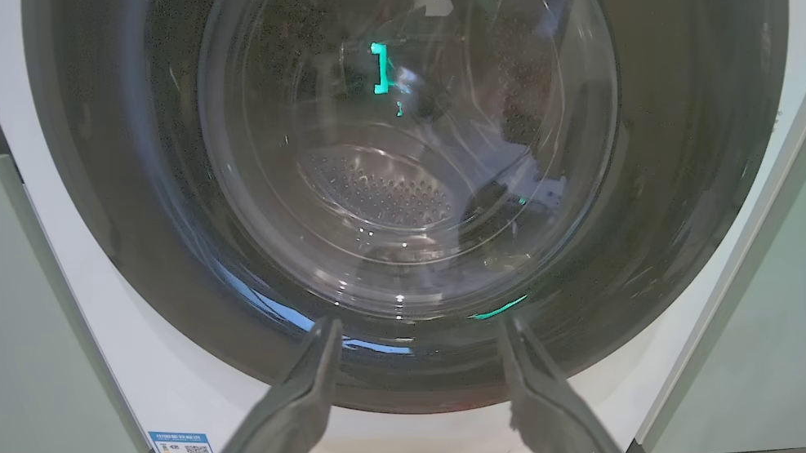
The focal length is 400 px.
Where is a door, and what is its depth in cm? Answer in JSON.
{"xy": [418, 324], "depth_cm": 37.5}
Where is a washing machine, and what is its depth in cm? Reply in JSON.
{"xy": [180, 389], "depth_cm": 42.6}
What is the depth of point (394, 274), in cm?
38.5
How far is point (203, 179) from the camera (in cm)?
31.1
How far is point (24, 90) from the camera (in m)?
0.264
